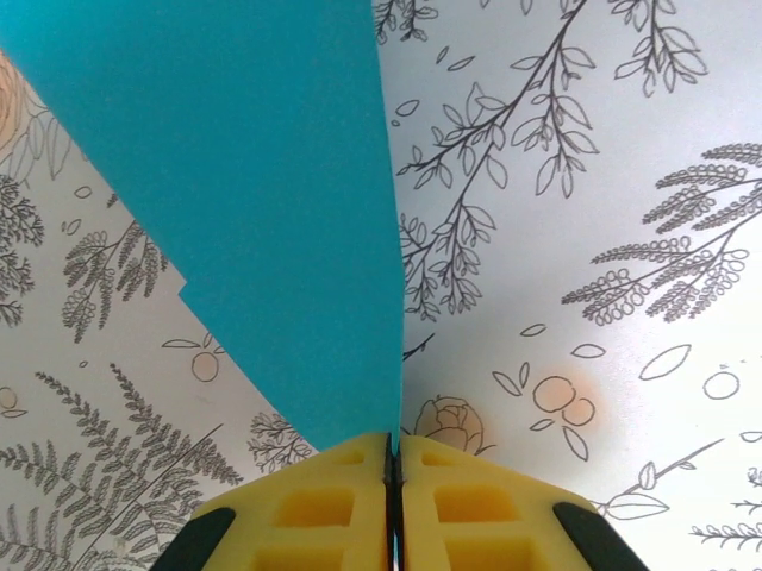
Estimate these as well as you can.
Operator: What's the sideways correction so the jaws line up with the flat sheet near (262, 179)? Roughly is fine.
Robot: 30 millimetres left
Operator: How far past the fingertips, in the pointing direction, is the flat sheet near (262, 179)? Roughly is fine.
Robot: 37 millimetres
